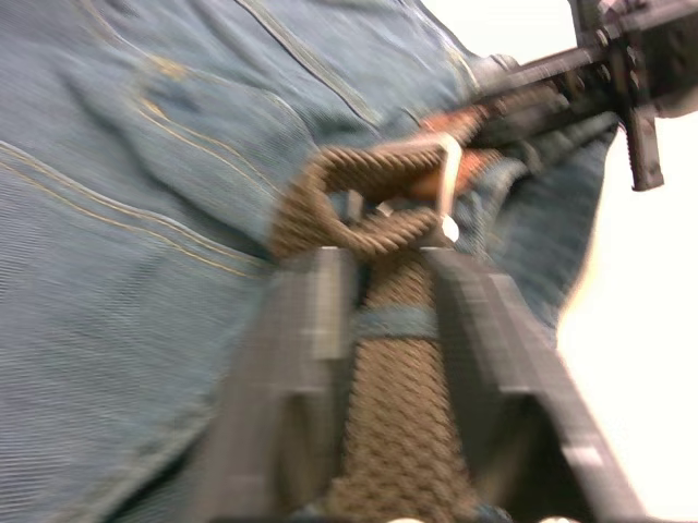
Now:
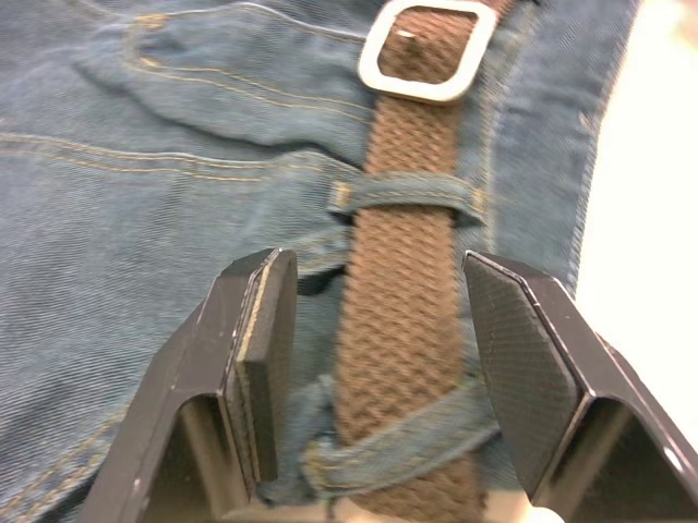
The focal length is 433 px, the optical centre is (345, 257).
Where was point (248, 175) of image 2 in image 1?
[235, 268]
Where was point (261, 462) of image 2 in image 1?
on the gripper
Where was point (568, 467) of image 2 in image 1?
on the gripper
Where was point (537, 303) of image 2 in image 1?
on the gripper
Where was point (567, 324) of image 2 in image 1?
on the gripper
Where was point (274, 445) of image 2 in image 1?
on the gripper
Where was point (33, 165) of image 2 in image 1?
out of view
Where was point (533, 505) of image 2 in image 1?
on the gripper
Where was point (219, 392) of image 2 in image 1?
on the gripper
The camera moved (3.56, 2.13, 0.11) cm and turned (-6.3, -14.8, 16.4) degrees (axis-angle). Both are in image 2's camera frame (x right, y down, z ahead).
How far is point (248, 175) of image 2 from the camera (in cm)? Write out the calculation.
In image 1: (235, 268)
Lens distortion: small
With the camera's turn undone = (235, 268) rotated by (6.3, 14.8, -16.4) degrees = (348, 235)
Shift in x = 348 - 248 = 100 px
Pixels from centre = 348 - 345 = 3 px
Depth = (focal length * move right - pixels from centre * move ahead) / shift = (433 * 3.56 - 3 * 0.11) / 100 = (1541.48 - 0.33) / 100 = 1541.15 / 100 = 15.4 cm
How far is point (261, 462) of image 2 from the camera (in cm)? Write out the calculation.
In image 1: it moves with the camera, so can't triangulate
Depth ~ 6.7 cm
